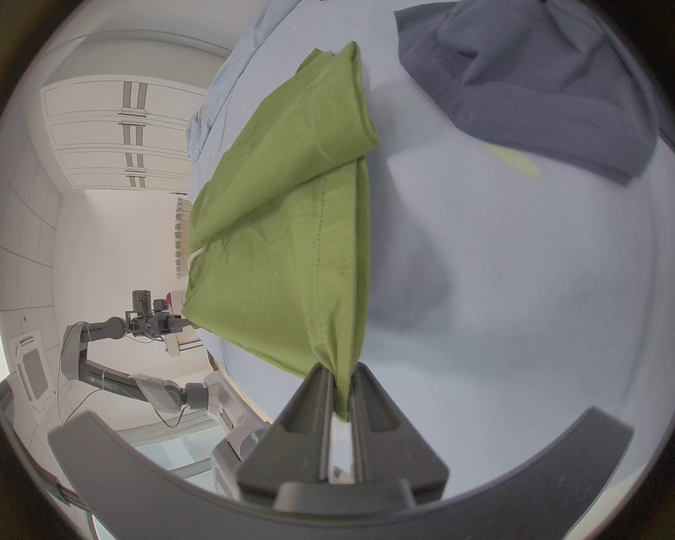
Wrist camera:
I'd like the distance from the camera to point 456,269. Report lengths in cm.
Somewhere near 7.2 centimeters.

I'd like the distance from the camera to point 401,127. Report lengths in cm.
Somewhere near 8.3 centimeters.

I'd like the distance from the camera to point 496,270. Report lengths in cm.
Somewhere near 6.0 centimeters.

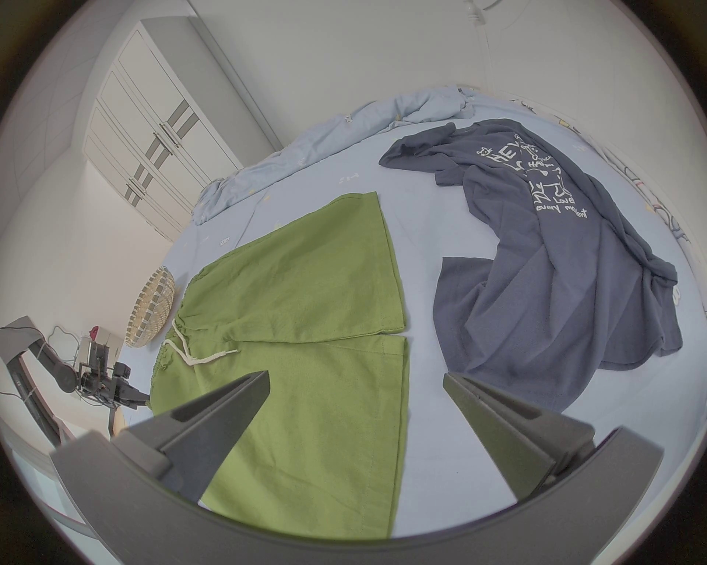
I'd like the distance from the camera to point 303,431. Report lengths in cm.
Somewhere near 15.7 centimeters.

I'd like the distance from the camera to point 318,187. Report lengths in cm.
Somewhere near 44.8 centimeters.

I'd like the distance from the camera to point 325,114. Report lengths in cm.
Somewhere near 117.3 centimeters.

